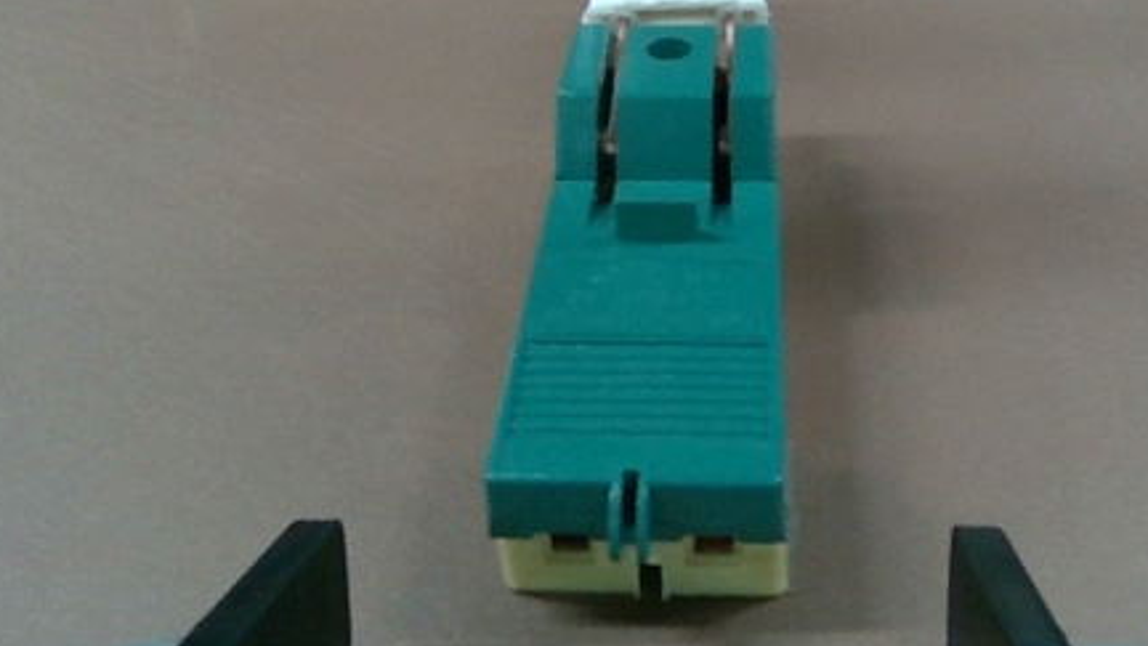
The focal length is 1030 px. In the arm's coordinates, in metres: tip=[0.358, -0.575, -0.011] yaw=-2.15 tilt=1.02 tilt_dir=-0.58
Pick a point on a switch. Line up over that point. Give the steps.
Switch: at (647, 320)
Where the gripper would land: (647, 584)
Error right in the image ≈ 0.001 m
Error up in the image ≈ 0.028 m
Image right, in the arm's axes = (cos(yaw), sin(yaw)) = (cos(-2.15), sin(-2.15)) = (-0.547, -0.837)
Image up, in the arm's axes = (-sin(yaw), cos(yaw)) = (0.837, -0.547)
Move = error right × image right + error up × image up = 0.001 × (-0.547, -0.837) + 0.028 × (0.837, -0.547) = (0.023, -0.016) m
Target = tip + move = (0.358, -0.575) + (0.023, -0.016) = (0.381, -0.591) m
Length of the move = √(0.023² + (-0.016)²) = 0.028 m
Lined up before moving (within 0.02 m)? 0.028 ≥ 0.02, so no
